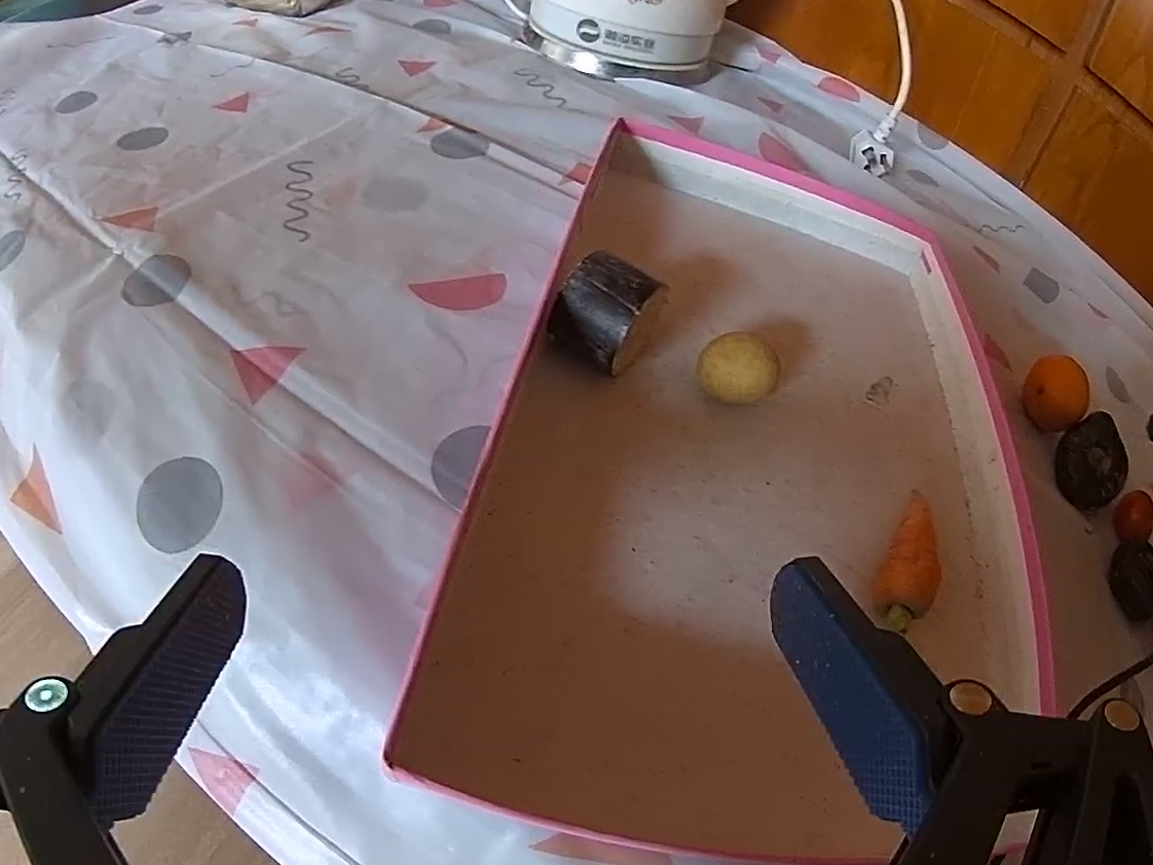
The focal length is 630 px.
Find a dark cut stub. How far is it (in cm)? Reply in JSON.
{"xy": [606, 325], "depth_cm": 20.4}
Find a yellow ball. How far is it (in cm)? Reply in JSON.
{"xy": [734, 369], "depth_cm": 20.7}
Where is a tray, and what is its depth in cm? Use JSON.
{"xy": [964, 335], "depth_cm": 23.3}
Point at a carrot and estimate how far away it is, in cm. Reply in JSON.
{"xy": [910, 561], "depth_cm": 16.1}
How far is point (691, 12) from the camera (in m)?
0.382
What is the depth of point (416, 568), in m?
0.166
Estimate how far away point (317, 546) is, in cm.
16.6
